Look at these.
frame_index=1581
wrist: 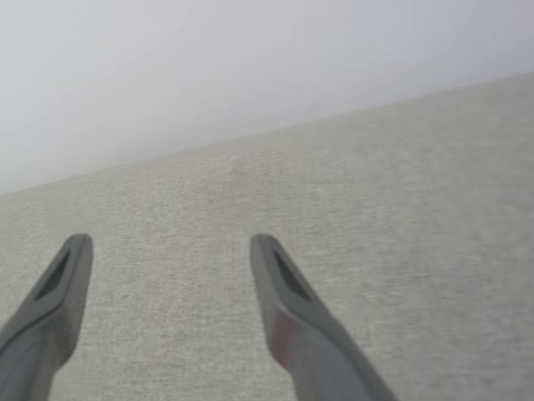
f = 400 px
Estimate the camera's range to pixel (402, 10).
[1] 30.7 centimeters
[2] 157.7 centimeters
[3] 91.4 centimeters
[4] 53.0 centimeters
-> 4
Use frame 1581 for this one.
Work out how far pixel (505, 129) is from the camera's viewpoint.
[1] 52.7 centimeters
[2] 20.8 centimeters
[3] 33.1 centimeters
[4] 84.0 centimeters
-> 3
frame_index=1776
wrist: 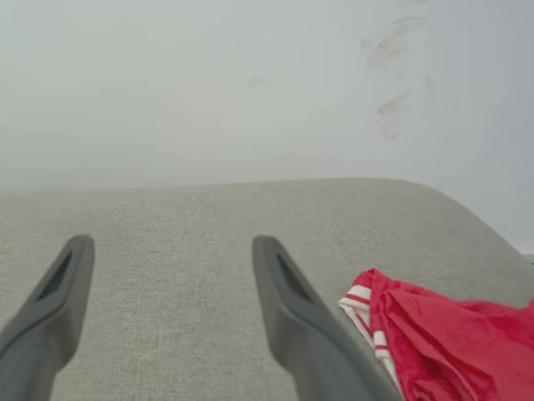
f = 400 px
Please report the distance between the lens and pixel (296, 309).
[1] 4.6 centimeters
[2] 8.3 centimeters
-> 2
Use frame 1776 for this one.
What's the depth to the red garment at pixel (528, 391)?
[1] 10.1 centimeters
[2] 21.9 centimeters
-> 2
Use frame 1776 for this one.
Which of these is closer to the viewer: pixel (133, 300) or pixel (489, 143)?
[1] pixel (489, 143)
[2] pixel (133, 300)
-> 2
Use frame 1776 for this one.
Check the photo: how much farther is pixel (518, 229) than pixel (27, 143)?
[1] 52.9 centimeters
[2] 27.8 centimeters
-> 2
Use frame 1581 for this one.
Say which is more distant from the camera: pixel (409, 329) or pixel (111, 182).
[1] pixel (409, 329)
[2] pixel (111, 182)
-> 2
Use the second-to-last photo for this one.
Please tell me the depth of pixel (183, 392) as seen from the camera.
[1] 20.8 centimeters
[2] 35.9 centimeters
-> 1
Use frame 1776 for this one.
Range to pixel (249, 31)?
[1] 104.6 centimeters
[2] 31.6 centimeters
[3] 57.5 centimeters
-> 3
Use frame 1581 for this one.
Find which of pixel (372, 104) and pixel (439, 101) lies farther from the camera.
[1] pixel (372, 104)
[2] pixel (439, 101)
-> 1
